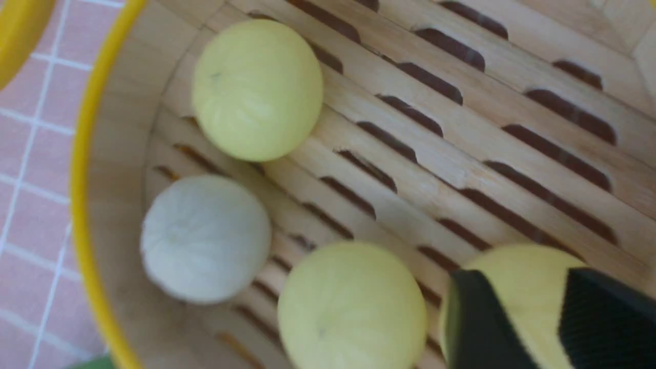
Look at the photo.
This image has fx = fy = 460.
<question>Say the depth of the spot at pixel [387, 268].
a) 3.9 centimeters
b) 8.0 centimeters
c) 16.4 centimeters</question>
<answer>c)</answer>
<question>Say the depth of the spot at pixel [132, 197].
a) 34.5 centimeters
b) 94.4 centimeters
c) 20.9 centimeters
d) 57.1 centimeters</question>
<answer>c)</answer>
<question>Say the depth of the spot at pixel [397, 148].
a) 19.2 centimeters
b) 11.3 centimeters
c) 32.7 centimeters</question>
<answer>a)</answer>
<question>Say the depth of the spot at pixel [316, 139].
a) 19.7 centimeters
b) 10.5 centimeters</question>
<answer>a)</answer>
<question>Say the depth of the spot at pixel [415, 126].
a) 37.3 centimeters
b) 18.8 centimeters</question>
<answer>b)</answer>
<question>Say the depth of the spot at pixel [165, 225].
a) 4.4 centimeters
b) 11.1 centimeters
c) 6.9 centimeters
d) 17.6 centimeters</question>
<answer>d)</answer>
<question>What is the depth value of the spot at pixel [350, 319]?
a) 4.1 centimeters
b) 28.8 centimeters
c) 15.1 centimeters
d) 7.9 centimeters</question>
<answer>c)</answer>
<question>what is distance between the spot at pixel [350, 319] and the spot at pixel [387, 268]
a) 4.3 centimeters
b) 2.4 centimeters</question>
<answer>b)</answer>
